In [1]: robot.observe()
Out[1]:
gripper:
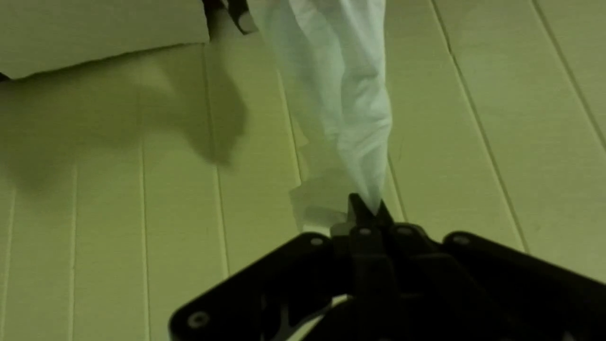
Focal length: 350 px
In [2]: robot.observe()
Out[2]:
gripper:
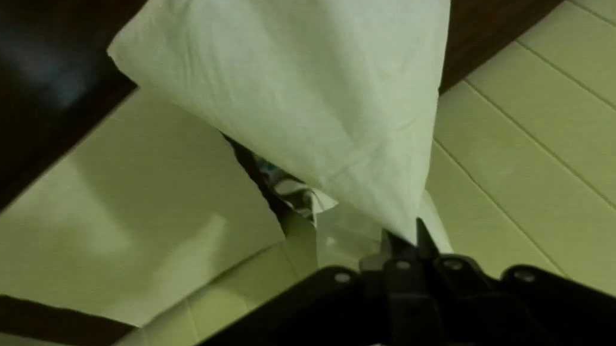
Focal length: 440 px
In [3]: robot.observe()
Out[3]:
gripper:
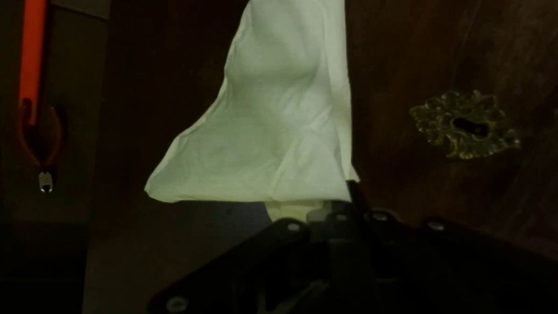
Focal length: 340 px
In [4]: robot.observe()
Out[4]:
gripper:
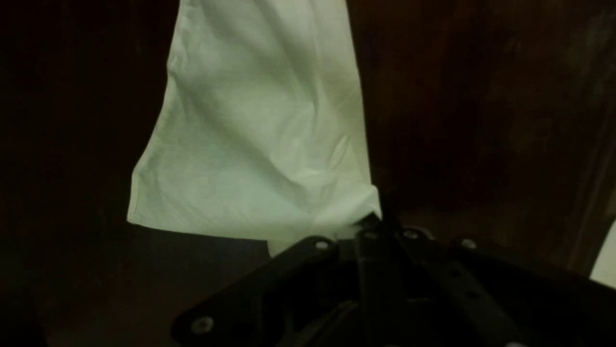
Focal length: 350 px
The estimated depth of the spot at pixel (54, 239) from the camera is 24 cm.
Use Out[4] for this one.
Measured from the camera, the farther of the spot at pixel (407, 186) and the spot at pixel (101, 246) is the spot at pixel (101, 246).
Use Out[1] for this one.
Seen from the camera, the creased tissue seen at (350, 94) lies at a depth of 16 cm.
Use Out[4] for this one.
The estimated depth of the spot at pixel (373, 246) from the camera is 12 cm.
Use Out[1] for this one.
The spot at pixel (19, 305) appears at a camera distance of 36 cm.
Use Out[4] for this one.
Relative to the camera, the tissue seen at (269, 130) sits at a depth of 16 cm.
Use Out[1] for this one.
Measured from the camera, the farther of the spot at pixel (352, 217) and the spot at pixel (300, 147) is the spot at pixel (300, 147).
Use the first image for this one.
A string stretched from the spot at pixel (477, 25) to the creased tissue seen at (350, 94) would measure 24 cm.
